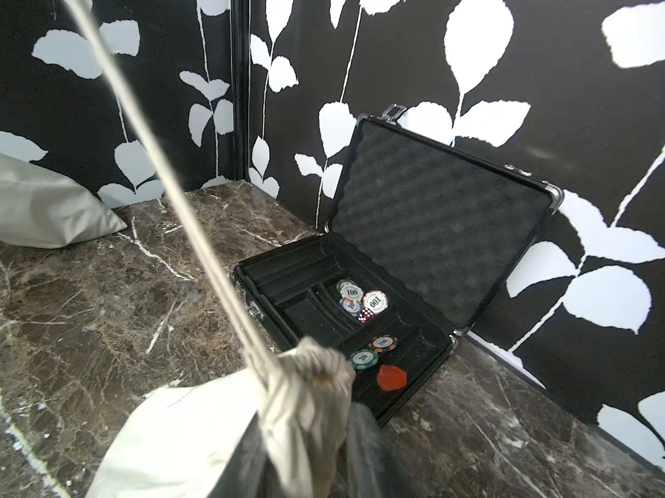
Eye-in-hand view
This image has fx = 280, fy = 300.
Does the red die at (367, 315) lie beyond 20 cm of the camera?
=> Yes
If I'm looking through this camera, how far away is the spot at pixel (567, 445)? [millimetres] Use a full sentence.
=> The spot at pixel (567, 445) lies at roughly 360 mm from the camera.
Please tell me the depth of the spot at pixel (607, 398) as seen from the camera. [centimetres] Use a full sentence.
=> The spot at pixel (607, 398) has a depth from the camera of 40.0 cm.
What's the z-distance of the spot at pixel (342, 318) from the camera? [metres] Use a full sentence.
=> The estimated depth of the spot at pixel (342, 318) from the camera is 0.427 m.
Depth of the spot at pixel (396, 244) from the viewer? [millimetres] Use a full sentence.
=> Measured from the camera, the spot at pixel (396, 244) is 465 mm away.
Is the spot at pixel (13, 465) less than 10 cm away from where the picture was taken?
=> No
